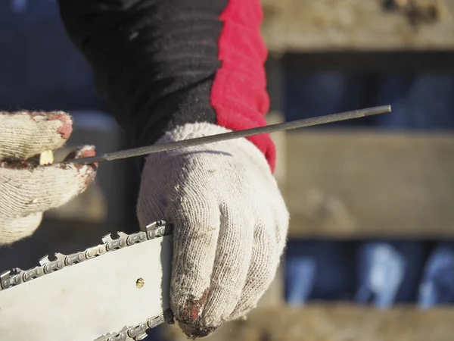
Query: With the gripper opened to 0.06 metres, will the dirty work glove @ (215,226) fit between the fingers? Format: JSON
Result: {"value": false}
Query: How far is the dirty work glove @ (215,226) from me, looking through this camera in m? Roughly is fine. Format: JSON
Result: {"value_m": 0.67}
